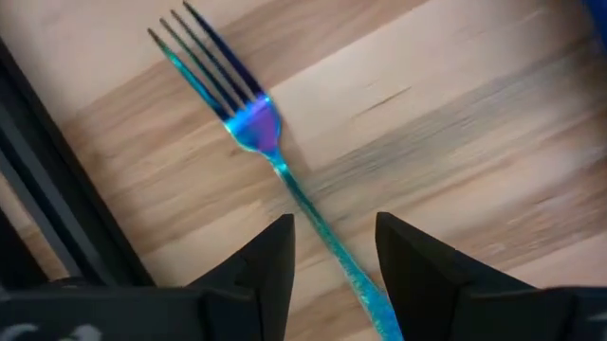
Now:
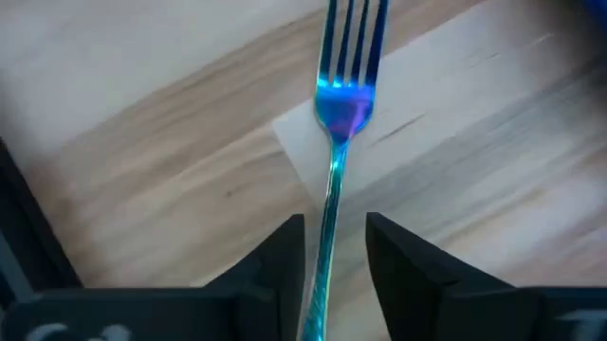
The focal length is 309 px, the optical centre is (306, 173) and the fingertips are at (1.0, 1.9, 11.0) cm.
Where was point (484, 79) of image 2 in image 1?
[470, 55]
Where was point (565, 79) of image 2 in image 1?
[550, 57]
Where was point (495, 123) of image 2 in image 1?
[477, 97]
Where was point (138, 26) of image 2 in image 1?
out of view
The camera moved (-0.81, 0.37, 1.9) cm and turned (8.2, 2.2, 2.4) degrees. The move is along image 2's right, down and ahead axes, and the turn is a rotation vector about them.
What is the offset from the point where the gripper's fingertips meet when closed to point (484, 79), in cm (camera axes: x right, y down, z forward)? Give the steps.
Same point in image 1: (470, 55)
Lens distortion: small
Corrected for the turn = (470, 55) rotated by (-8.2, -2.2, -2.4) degrees = (445, 99)
Parallax in x = 445 − 484 = -39 px
Pixels from centre = 445 − 306 = 139 px
Depth = (focal length × move right − pixels from centre × move ahead) ÷ parallax = (309 × (-0.81) − 139 × 1.9) ÷ (-39) = (-250.29 − 264.1) ÷ (-39) = -514.39 ÷ (-39) = 13.2 cm
Right of the camera = (x − centre x) × depth ÷ focal length = (484 − 306) × 13.2 ÷ 309 = 7.6 cm
Down from the camera = (y − centre y) × depth ÷ focal length = (79 − 173) × 13.2 ÷ 309 = -4.0 cm
From the fingertips = (right, down, depth) − fingertips = (7.6, -4.0, 13.2) − (1.0, 1.9, 11.0) = (6.6, -5.9, 2.2) cm
Between the fingers? no
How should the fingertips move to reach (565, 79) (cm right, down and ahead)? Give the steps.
Same point in image 1: (550, 57)
Lens distortion: small
Corrected for the turn = (550, 57) rotated by (-8.2, -2.2, -2.4) degrees = (518, 99)
Parallax in x = 518 − 565 = -47 px
Pixels from centre = 518 − 306 = 212 px
Depth = (focal length × move right − pixels from centre × move ahead) ÷ parallax = (309 × (-0.81) − 212 × 1.9) ÷ (-47) = (-250.29 − 402.8) ÷ (-47) = -653.09 ÷ (-47) = 13.9 cm
Right of the camera ≈ 11.8 cm
Down from the camera ≈ -4.3 cm
From the fingertips = (right, down, depth) − fingertips = (11.8, -4.3, 13.9) − (1.0, 1.9, 11.0) = (10.8, -6.2, 2.9) cm
Between the fingers? no
